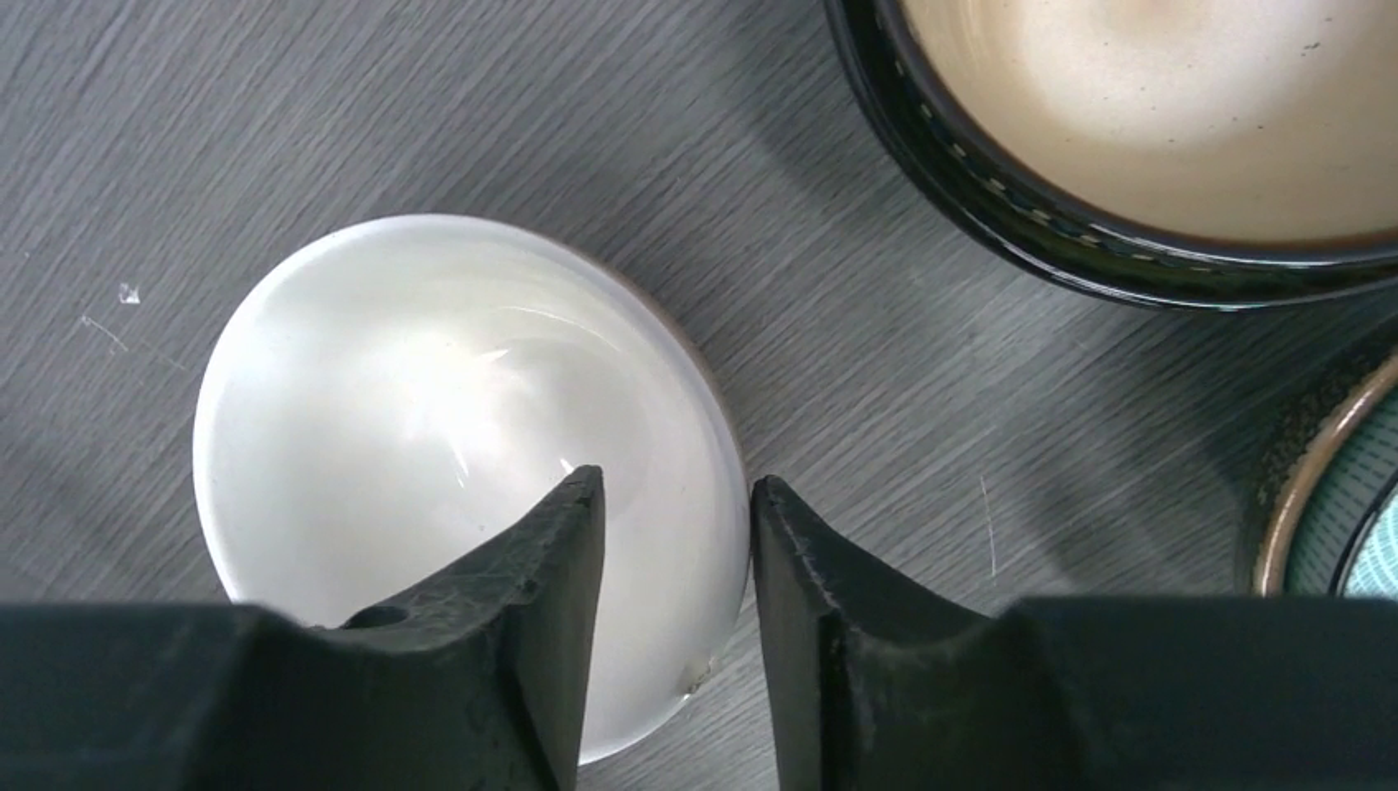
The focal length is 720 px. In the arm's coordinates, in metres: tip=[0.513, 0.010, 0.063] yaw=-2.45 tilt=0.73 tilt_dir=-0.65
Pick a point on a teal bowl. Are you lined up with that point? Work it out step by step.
Teal bowl: at (1336, 495)
Spot straight below the gripper: (680, 485)
Error right in the image ≈ 0.108 m
Error up in the image ≈ 0.010 m
Image right, in the arm's axes = (cos(yaw), sin(yaw)) = (cos(-2.45), sin(-2.45)) = (-0.770, -0.638)
Image up, in the arm's axes = (-sin(yaw), cos(yaw)) = (0.638, -0.770)
Move = error right · image right + error up · image up = 0.108 · (-0.770, -0.638) + 0.010 · (0.638, -0.770) = (-0.077, -0.077) m
New position = tip + move = (0.513, 0.010) + (-0.077, -0.077) = (0.436, -0.067) m
Distance to move = √((-0.077)² + (-0.077)²) = 0.109 m
Lined up (within 0.02 m)? 0.109 ≥ 0.02, so no
